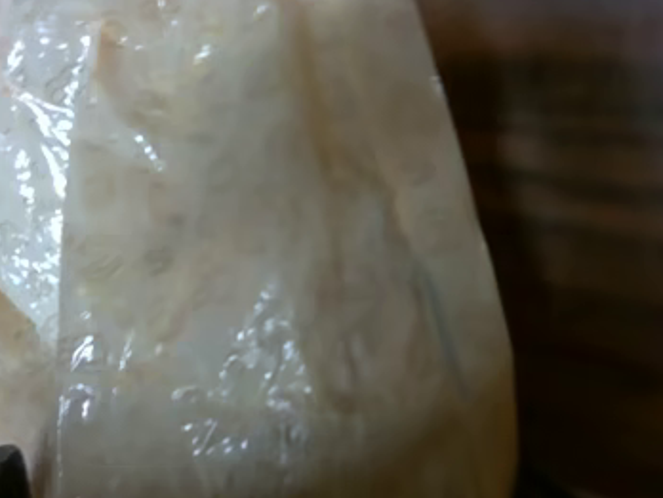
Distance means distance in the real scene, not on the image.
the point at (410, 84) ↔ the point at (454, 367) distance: 3.9cm
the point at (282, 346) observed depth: 7.4cm
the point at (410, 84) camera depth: 8.9cm
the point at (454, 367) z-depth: 8.2cm
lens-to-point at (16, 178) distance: 9.6cm
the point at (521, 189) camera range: 10.1cm
